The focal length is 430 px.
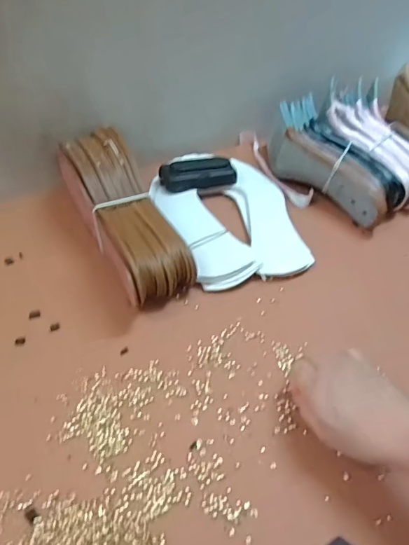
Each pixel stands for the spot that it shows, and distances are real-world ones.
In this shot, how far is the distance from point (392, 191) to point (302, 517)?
428 millimetres

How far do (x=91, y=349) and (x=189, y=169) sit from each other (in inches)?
11.14

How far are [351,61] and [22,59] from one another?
1.067m

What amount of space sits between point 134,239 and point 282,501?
28.1 cm

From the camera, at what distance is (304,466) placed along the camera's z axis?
1.196 ft

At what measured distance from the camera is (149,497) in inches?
13.17

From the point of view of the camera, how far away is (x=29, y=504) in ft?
1.060

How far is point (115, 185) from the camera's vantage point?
49.4 cm

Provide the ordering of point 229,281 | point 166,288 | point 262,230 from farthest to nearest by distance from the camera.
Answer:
point 262,230 > point 229,281 > point 166,288

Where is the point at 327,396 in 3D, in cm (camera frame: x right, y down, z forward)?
(10.0, 10.1, 34.7)

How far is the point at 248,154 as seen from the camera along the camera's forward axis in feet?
2.247

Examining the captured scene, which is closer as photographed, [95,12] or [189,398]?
[189,398]

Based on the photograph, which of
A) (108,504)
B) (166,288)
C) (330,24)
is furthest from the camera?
(330,24)

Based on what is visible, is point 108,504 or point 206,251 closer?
point 108,504

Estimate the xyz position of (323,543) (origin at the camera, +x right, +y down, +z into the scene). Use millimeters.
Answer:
(91, 206, 324)

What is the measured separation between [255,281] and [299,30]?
3.496ft

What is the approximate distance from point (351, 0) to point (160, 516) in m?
1.351

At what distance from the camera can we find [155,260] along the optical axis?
439 millimetres

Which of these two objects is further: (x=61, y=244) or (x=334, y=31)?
(x=334, y=31)

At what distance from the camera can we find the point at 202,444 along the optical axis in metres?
0.368

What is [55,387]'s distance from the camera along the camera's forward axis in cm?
38.9

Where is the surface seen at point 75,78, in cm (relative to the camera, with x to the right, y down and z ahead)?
(-15.8, -23.7, 52.0)

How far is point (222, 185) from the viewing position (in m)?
0.604
